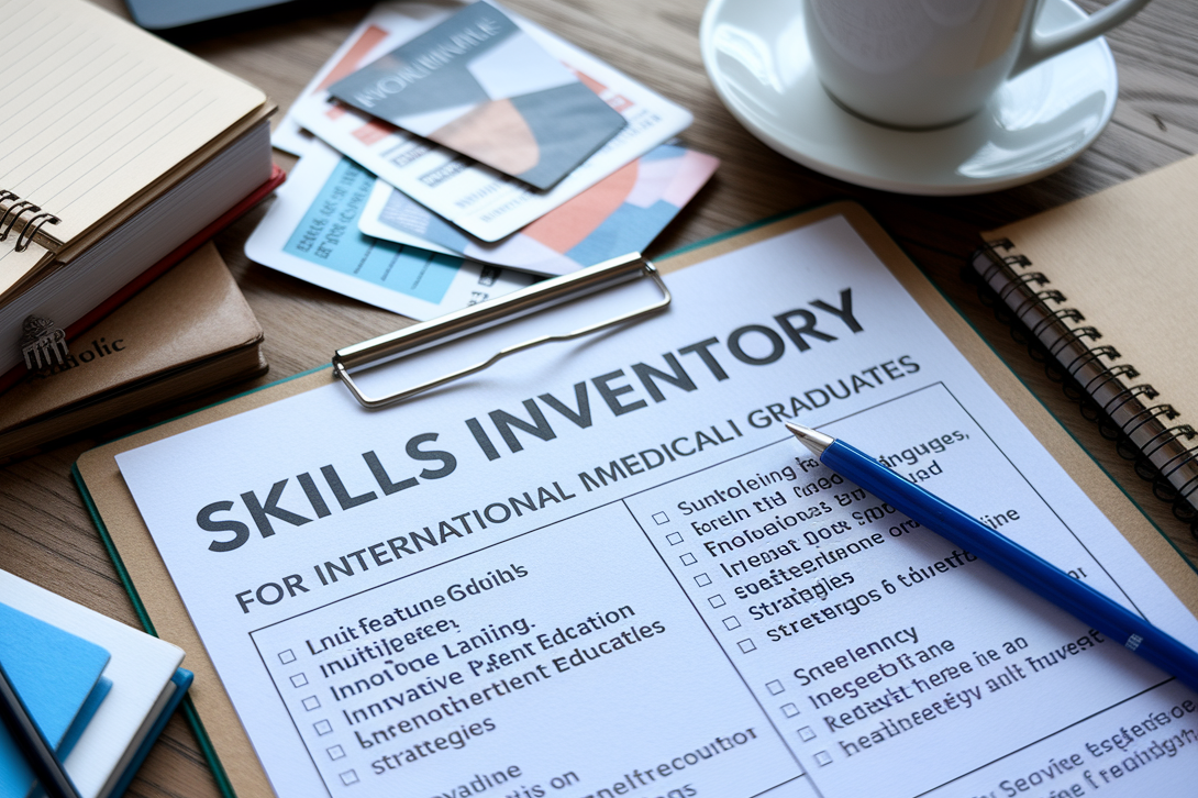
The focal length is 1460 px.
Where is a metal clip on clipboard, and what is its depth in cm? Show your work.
Location: (496, 318)
Edge pixels: (339, 377), (659, 273)
Size in pixels = √((659 − 339)² + (377 − 273)²) = 336 px
True size ≈ 9.6 cm
Depth = focal length × true size ÷ size in pixels = 1460 × 9.6 ÷ 336 = 41.7 cm
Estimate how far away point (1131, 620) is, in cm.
36.3
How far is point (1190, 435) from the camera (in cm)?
39.1
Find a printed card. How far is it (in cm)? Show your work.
Location: (564, 225)
Edge pixels: (367, 234), (713, 172)
Size in pixels = √((713 − 367)² + (234 − 172)²) = 352 px
True size ≈ 10.7 cm
Depth = focal length × true size ÷ size in pixels = 1460 × 10.7 ÷ 352 = 44.4 cm
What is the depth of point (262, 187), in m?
0.44
